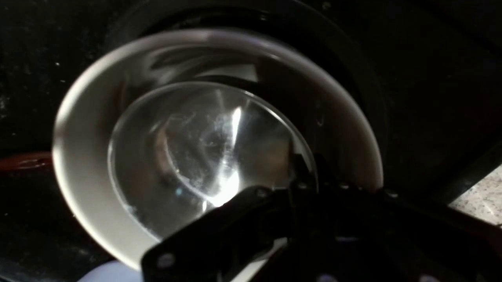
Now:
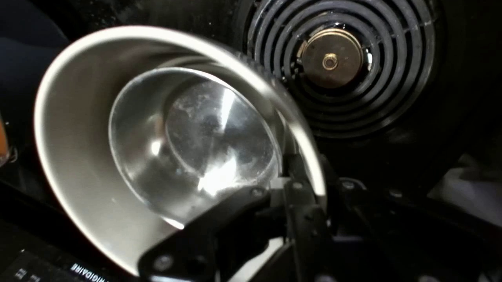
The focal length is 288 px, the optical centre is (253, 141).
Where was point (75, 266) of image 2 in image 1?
out of view
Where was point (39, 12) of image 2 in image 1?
out of view
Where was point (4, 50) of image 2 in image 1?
out of view
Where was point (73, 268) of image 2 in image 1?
out of view
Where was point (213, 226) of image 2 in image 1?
on the gripper
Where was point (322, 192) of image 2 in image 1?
moved
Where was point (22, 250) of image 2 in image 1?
out of view
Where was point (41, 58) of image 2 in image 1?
out of view
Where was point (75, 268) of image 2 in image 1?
out of view
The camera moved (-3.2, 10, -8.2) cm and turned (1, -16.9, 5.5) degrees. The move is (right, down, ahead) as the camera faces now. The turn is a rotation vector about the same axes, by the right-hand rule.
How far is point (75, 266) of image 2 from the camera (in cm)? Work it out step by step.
Same point in image 1: out of view, so can't triangulate
Depth by eye ≈ 44.1 cm
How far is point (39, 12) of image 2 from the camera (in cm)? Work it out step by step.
Same point in image 1: out of view, so can't triangulate
Depth by eye ≈ 39.8 cm
